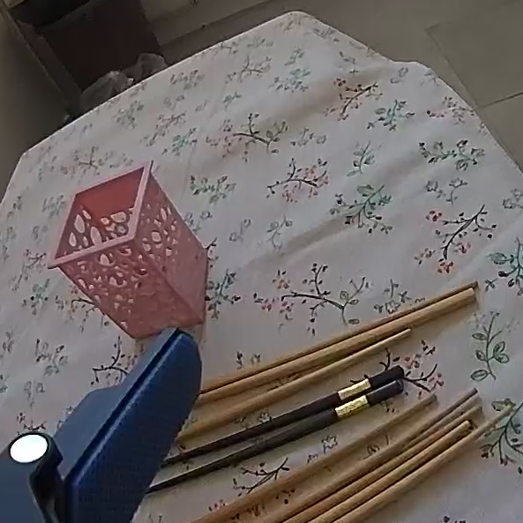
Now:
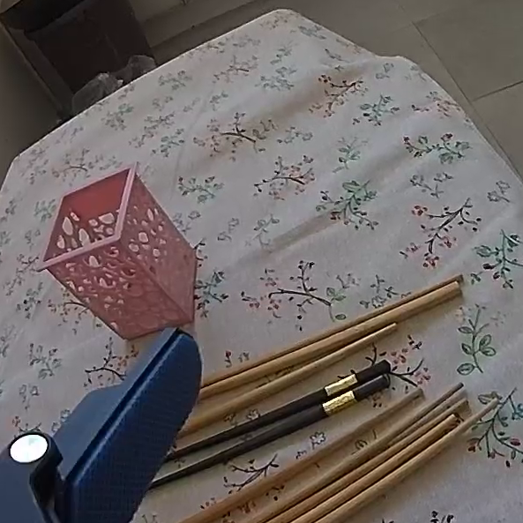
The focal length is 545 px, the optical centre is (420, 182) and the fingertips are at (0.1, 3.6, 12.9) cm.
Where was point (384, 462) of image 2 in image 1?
[397, 468]
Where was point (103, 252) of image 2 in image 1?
[115, 251]
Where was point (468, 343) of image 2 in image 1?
[482, 350]
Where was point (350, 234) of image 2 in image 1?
[364, 238]
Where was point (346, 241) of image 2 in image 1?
[359, 245]
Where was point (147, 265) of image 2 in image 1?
[159, 265]
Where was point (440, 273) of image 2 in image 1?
[454, 280]
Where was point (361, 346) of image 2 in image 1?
[374, 351]
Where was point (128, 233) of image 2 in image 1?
[141, 232]
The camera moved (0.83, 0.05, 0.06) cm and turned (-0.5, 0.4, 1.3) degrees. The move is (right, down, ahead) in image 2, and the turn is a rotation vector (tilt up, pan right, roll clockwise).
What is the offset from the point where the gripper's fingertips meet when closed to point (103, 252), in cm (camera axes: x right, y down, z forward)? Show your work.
Same point in image 1: (115, 251)
Lens distortion: too large to triangulate
Estimated depth ~ 30.0 cm
Right of the camera ~ -20.0 cm
Down from the camera ~ 4.4 cm
From the fingertips = (right, down, depth) - fingertips = (-20.0, 4.4, 30.0) - (0.1, 3.6, 12.9) = (-20.1, 0.8, 17.1) cm
Between the fingers? no
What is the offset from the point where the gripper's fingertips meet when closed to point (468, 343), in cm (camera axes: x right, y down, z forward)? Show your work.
Same point in image 1: (482, 350)
Lens distortion: small
With the camera's turn undone = (482, 350) rotated by (0.5, -0.4, -1.3) degrees = (482, 343)
Disparity in x = 482 - 468 = 14 px
Pixels from centre = 482 - 420 = 62 px
Depth = (focal length * move right - pixels from centre * move ahead) / disparity = (545 * 0.83 - 62 * 0.06) / 14 = (452.35 - 3.72) / 14 = 448.63 / 14 = 32.0 cm
Right of the camera ~ 2.9 cm
Down from the camera ~ 9.8 cm
From the fingertips = (right, down, depth) - fingertips = (2.9, 9.8, 32.0) - (0.1, 3.6, 12.9) = (2.8, 6.2, 19.1) cm
Between the fingers? no
